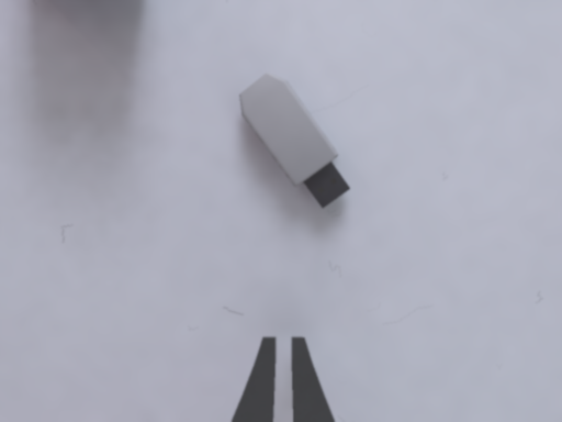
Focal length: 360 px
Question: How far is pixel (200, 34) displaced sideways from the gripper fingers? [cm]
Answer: Approximately 2.9 cm to the left.

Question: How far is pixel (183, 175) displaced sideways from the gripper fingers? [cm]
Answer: Approximately 3.7 cm to the left.

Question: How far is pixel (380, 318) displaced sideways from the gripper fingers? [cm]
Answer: Approximately 3.8 cm to the right.

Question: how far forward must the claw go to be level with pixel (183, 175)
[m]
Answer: 0.008 m more.

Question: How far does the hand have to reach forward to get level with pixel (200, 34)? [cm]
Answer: 0.8 cm or so.

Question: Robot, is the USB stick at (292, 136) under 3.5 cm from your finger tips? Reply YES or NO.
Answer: NO

